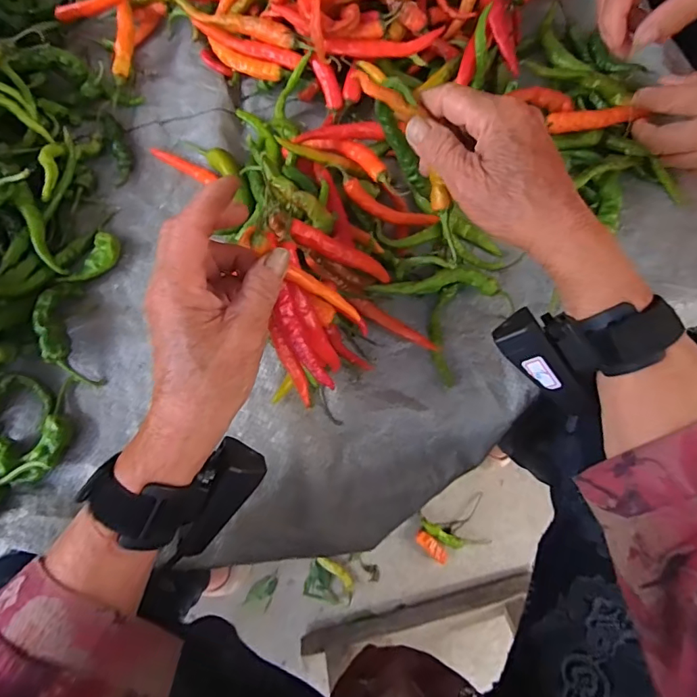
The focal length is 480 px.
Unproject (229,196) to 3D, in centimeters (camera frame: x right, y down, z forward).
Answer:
(-6.7, -8.7, 26.1)

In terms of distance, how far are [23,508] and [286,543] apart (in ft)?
0.615

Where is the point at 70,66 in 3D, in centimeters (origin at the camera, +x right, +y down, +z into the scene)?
(-26.3, -26.9, 42.3)

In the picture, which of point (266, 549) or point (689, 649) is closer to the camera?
point (689, 649)

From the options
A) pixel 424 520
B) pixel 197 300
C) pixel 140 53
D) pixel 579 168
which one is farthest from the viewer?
pixel 424 520

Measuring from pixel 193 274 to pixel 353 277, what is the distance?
14.0cm

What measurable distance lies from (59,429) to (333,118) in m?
0.335

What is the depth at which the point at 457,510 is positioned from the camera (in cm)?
77.2

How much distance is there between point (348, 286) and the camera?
0.376 m

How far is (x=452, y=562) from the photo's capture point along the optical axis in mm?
756

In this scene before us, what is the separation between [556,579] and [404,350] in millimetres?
209

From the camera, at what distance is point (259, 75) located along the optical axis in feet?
1.362

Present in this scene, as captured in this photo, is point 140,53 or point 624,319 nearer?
point 624,319

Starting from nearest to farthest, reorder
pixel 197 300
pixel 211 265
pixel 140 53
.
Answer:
pixel 197 300 → pixel 211 265 → pixel 140 53

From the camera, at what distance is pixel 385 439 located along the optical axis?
35.7cm

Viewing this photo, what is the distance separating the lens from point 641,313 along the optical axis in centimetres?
25.1

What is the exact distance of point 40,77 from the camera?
419 mm

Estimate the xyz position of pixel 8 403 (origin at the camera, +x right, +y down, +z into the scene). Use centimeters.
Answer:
(-25.7, 3.8, 37.0)

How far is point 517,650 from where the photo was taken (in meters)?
0.415

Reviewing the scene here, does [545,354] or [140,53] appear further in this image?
[140,53]

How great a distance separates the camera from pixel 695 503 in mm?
256

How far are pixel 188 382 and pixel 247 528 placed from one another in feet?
0.490

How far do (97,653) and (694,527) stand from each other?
1.018 feet
